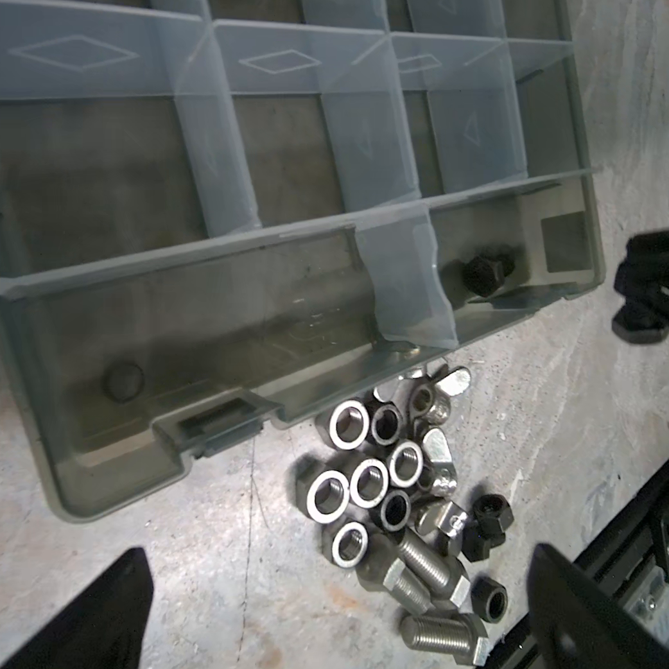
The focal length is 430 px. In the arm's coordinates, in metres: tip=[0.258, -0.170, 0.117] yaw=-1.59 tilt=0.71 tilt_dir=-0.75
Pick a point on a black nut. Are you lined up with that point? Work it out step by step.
Black nut: pixel (493, 512)
Going straight down, the gripper lands at: (210, 452)
Offset right in the image ≈ 0.167 m
Offset up in the image ≈ -0.052 m
Image right, in the arm's axes = (cos(yaw), sin(yaw)) = (cos(-1.59), sin(-1.59)) = (-0.019, -1.000)
Image up, in the arm's axes = (-sin(yaw), cos(yaw)) = (1.000, -0.019)
Move = offset right · image right + offset up · image up = 0.167 · (-0.019, -1.000) + (-0.052) · (1.000, -0.019) = (-0.055, -0.166) m
Goal = tip + move = (0.258, -0.170) + (-0.055, -0.166) = (0.203, -0.336) m
Length of the move = √((-0.055)² + (-0.166)²) = 0.175 m
Lined up (within 0.02 m)? 0.175 ≥ 0.02, so no
